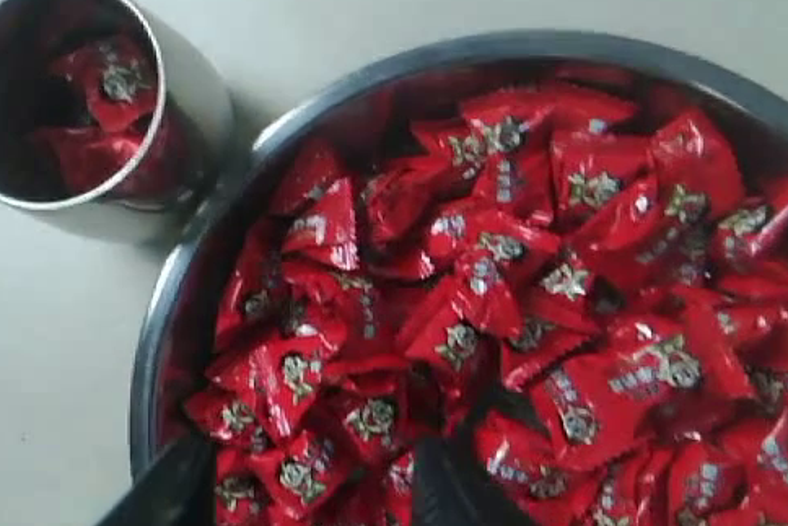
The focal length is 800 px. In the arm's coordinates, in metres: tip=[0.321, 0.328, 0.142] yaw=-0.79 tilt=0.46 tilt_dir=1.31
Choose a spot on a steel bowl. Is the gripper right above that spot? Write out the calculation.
Steel bowl: at (420, 82)
Spot straight below the gripper: (414, 397)
Offset right in the image ≈ 0.002 m
Offset up in the image ≈ 0.096 m
Image right, in the arm's axes = (cos(yaw), sin(yaw)) = (cos(-0.79), sin(-0.79)) = (0.704, -0.710)
Image up, in the arm's axes = (-sin(yaw), cos(yaw)) = (0.710, 0.704)
Move = offset right · image right + offset up · image up = 0.002 · (0.704, -0.710) + 0.096 · (0.710, 0.704) = (0.070, 0.066) m
Target = tip + move = (0.321, 0.328) + (0.070, 0.066) = (0.391, 0.394) m
Distance to move = √(0.070² + 0.066²) = 0.096 m
Lined up (within 0.02 m)? 0.096 ≥ 0.02, so no
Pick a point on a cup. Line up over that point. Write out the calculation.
Cup: at (0, 93)
Spot straight below the gripper: (414, 397)
Offset right in the image ≈ -0.121 m
Offset up in the image ≈ 0.091 m
Image right, in the arm's axes = (cos(yaw), sin(yaw)) = (cos(-0.79), sin(-0.79)) = (0.704, -0.710)
Image up, in the arm's axes = (-sin(yaw), cos(yaw)) = (0.710, 0.704)
Move = offset right · image right + offset up · image up = -0.121 · (0.704, -0.710) + 0.091 · (0.710, 0.704) = (-0.021, 0.150) m
Target = tip + move = (0.321, 0.328) + (-0.021, 0.150) = (0.300, 0.478) m
Distance to move = √((-0.021)² + 0.150²) = 0.151 m
Already lined up (within 0.02 m)? 0.151 ≥ 0.02, so no
